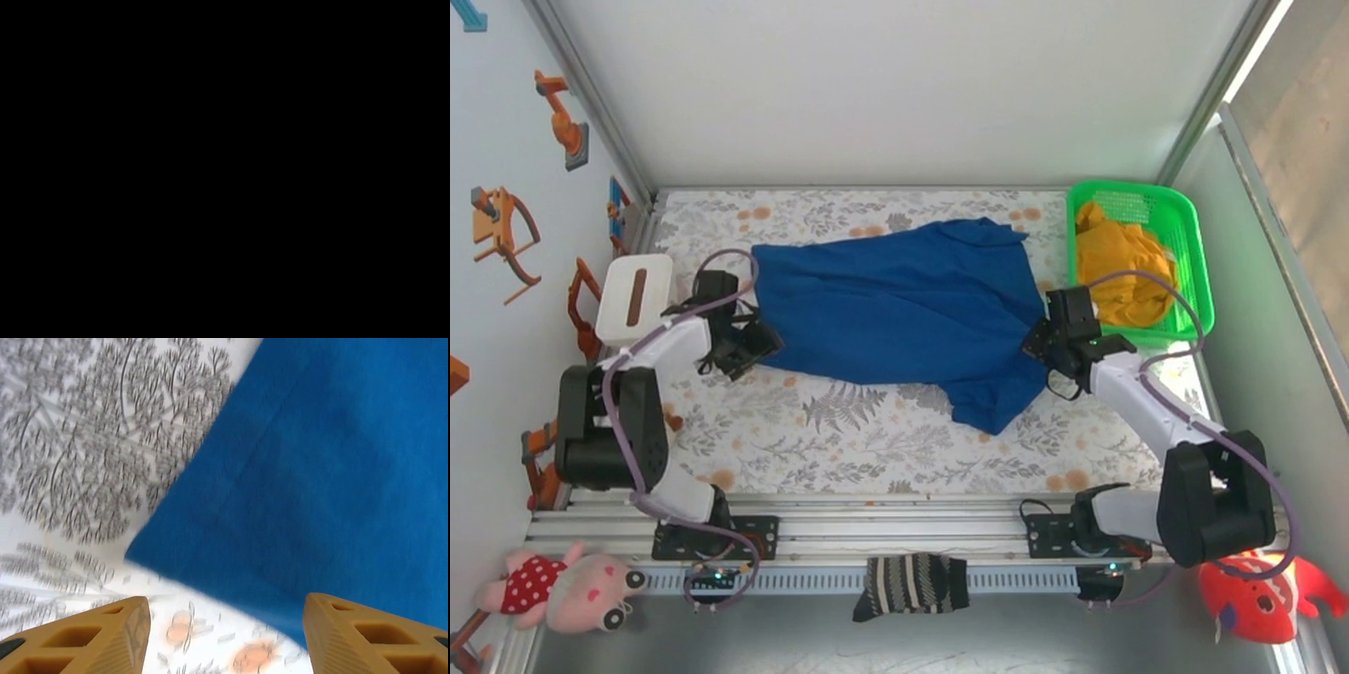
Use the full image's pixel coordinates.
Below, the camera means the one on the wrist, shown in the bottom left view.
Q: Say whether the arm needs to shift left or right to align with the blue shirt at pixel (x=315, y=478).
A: right
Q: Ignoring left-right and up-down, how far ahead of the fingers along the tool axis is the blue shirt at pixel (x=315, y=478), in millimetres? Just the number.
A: 42
